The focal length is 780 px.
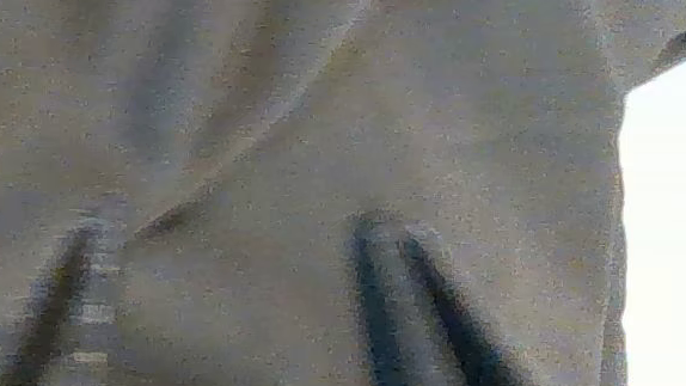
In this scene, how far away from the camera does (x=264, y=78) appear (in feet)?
0.571

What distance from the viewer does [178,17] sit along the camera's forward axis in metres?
0.162

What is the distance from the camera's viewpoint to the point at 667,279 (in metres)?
0.391

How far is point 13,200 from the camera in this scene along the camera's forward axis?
0.151m

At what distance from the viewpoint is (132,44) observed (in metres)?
0.159

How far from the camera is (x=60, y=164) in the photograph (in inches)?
6.06
